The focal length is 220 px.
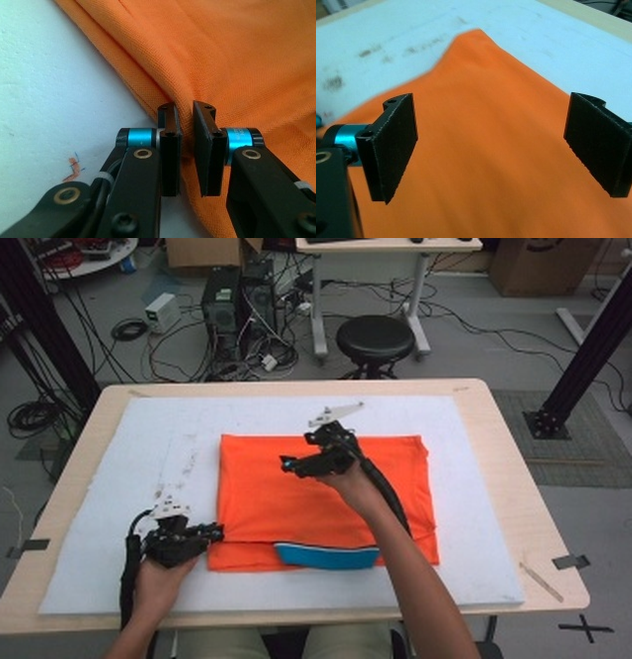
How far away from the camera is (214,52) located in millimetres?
138

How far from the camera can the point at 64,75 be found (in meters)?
0.12

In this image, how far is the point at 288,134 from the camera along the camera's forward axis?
0.387ft

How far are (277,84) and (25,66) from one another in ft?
0.50

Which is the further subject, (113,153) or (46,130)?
(46,130)

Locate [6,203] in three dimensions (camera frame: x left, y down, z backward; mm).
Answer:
(59, 33, -85)

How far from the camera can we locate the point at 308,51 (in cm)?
16.4

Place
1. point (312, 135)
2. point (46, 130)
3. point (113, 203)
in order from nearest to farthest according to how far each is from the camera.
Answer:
1. point (113, 203)
2. point (46, 130)
3. point (312, 135)

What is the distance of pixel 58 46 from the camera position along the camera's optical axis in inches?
5.08

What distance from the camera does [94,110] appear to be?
0.11 metres

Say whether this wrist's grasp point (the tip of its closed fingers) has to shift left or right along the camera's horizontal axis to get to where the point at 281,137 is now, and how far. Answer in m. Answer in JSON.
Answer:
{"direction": "right", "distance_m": 0.054}

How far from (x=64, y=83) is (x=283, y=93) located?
13.4 cm

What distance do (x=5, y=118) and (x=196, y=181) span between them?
0.09 meters

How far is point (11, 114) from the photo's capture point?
0.10 meters

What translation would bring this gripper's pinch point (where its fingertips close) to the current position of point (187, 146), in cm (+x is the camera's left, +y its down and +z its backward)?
(0.0, 0.5, 1.5)

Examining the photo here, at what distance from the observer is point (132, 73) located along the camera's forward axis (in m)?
0.11

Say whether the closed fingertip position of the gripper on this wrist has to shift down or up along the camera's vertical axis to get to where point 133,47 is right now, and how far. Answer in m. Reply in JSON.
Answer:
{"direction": "up", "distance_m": 0.042}

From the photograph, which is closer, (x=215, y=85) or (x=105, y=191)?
(x=105, y=191)

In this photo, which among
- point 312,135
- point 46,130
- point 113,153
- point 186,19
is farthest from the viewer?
point 186,19

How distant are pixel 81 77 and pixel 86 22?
31 millimetres

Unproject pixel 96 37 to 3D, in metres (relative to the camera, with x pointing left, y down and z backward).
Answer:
(0.034, -0.045, -0.118)

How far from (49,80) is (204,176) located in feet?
0.30

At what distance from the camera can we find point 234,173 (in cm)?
7.1

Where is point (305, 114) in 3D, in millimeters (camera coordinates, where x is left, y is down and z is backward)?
(-89, -3, -125)

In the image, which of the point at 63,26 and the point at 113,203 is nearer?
the point at 113,203

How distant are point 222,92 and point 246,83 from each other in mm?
21

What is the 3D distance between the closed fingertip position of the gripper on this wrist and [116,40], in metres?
0.06
